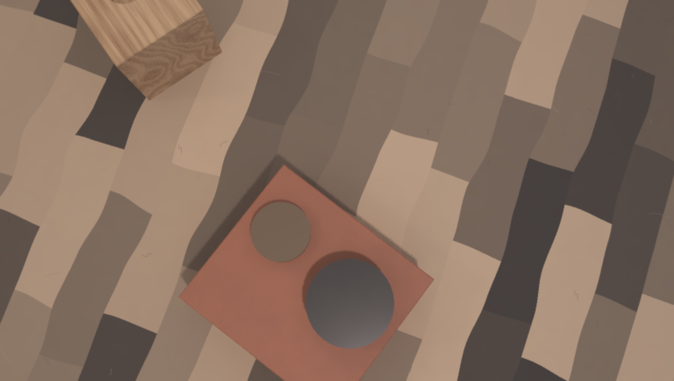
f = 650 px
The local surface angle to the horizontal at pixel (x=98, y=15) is 0 degrees.
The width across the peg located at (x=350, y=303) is 5 cm.
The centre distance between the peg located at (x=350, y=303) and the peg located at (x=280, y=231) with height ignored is 5 cm.
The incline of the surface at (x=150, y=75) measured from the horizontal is 90 degrees.
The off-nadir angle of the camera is 8 degrees.
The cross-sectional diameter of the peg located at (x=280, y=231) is 3 cm.
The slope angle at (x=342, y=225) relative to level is 0 degrees.
